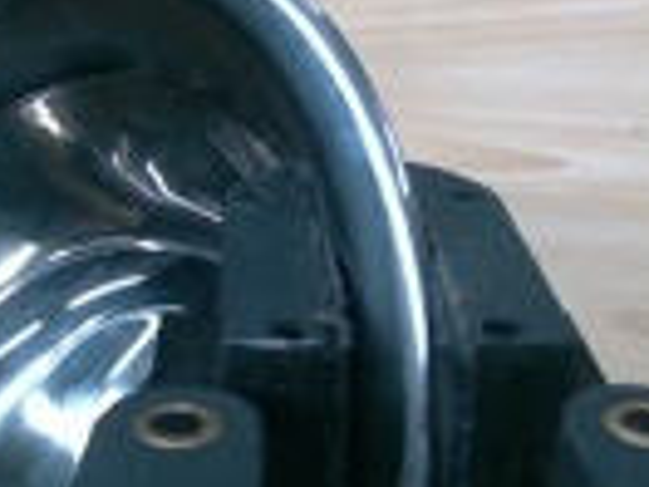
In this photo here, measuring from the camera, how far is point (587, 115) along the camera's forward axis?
0.338 m

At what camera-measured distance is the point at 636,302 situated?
0.282 meters

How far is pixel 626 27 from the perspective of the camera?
0.361 metres

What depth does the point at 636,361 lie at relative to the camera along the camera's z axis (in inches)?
10.65

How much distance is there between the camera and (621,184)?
1.025ft

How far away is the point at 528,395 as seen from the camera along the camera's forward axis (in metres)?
0.077

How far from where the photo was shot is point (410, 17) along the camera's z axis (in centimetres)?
41.1
